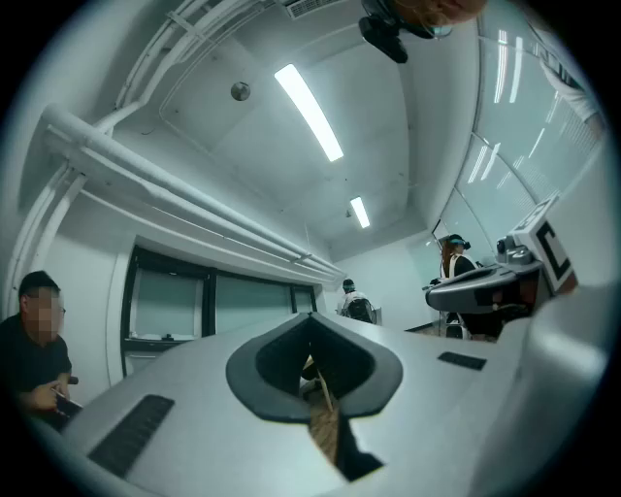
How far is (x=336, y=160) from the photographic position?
229.0 cm

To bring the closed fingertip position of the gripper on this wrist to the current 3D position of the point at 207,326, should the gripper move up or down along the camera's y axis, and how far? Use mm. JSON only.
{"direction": "down", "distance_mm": 845}

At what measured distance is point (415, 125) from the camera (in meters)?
1.801

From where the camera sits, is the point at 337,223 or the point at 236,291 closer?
the point at 236,291

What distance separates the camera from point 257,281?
2.275 metres

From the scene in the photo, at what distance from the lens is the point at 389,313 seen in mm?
3355

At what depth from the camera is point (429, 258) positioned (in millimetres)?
3297

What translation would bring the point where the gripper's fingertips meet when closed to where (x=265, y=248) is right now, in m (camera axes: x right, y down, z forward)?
(-0.580, -0.003, 1.738)

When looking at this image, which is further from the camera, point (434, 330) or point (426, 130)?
point (434, 330)

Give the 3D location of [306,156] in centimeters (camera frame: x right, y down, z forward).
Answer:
(-5.3, -139.5, 210.2)

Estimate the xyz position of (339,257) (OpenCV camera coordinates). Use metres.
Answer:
(0.946, 0.405, 4.603)

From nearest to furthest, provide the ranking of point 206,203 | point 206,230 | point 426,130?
point 206,203 < point 206,230 < point 426,130

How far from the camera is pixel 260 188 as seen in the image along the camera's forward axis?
2457 mm

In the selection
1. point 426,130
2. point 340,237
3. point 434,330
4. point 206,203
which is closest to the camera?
point 206,203

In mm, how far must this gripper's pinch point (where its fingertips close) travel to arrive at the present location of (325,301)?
3604

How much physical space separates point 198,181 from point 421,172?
13.396ft

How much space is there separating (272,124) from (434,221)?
4092 mm

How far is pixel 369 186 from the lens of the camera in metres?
2.957

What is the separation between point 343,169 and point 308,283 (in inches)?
99.37

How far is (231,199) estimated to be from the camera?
1800mm

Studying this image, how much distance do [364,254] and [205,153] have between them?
171.89 inches

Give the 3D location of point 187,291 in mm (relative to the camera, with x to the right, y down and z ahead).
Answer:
(-1357, 522, 1315)

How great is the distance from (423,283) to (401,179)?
2.687m

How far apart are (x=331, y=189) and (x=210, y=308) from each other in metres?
2.829

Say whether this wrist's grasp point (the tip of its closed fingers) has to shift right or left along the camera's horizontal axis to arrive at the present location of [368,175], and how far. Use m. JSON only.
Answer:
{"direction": "right", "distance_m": 1.173}

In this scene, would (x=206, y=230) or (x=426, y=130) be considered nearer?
(x=206, y=230)

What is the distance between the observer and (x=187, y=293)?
130.6cm
